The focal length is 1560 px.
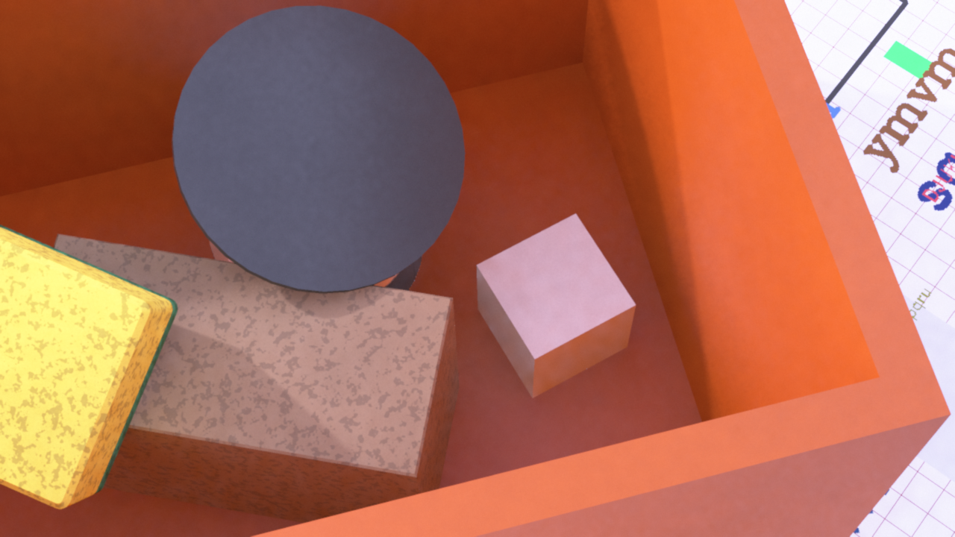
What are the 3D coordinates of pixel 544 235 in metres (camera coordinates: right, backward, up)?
(0.026, -0.601, 0.013)

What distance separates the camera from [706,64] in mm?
483

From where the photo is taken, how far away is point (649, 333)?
2.071 feet

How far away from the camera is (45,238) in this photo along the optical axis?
0.65 m

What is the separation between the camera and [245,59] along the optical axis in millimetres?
539

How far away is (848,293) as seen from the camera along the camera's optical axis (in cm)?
40.2

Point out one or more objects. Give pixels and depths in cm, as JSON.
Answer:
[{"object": "block", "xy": [554, 305], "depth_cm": 58.9}, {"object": "coaster", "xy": [318, 149], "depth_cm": 54.0}]

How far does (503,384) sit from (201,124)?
169 millimetres

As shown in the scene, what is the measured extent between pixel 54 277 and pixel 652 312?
9.94 inches

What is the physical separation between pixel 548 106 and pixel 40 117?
21.2 centimetres

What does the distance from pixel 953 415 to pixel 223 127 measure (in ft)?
1.01

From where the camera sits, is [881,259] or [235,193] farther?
[235,193]

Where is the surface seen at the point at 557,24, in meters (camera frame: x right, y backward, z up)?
(0.033, -0.650, 0.102)

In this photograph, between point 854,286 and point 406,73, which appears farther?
point 406,73

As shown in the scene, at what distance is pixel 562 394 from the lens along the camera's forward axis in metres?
0.62

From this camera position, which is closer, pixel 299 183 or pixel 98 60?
pixel 299 183

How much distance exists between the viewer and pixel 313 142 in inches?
21.26

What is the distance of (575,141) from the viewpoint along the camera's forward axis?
66.7 centimetres
